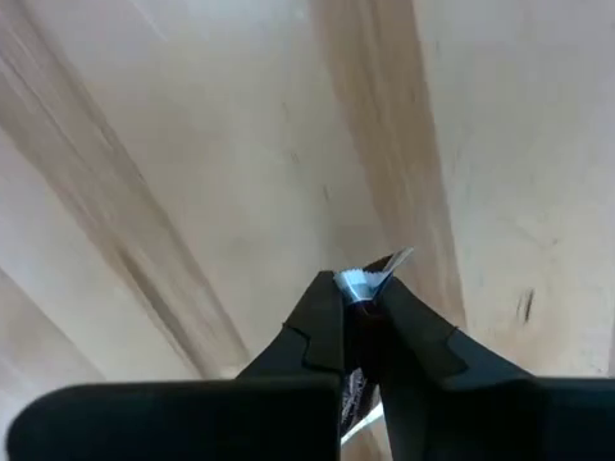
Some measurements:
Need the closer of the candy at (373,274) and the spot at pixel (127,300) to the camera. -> the candy at (373,274)
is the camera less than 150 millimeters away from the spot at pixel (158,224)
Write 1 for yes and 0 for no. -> 1
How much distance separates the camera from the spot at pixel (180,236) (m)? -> about 0.119 meters
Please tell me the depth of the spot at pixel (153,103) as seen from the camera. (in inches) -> about 3.9 inches
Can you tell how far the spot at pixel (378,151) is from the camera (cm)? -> about 10.0 centimeters
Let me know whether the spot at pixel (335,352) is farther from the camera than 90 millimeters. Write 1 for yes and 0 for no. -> 0
